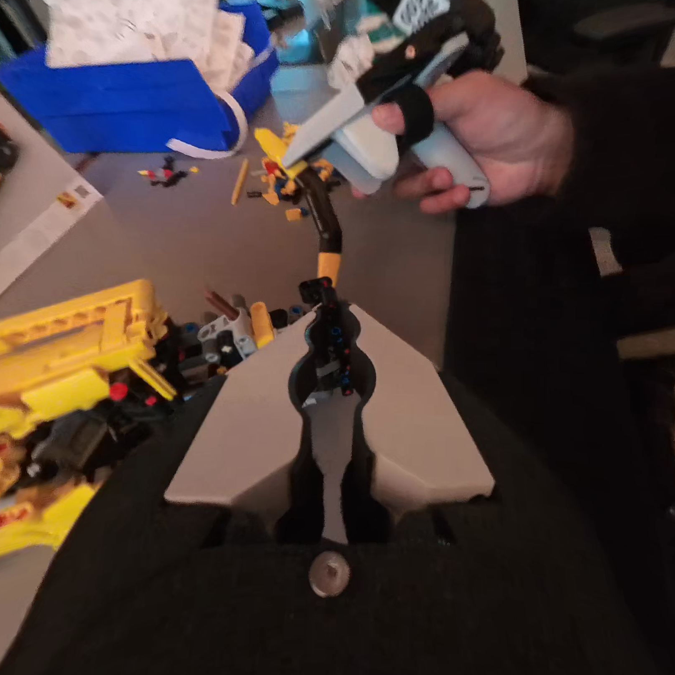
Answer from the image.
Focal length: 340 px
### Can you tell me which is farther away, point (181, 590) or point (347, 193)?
point (347, 193)

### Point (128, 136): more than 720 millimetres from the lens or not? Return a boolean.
false

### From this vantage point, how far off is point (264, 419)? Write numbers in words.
eighty millimetres

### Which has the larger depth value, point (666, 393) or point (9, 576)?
point (666, 393)

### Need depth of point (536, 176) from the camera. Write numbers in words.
two hundred fifty-one millimetres

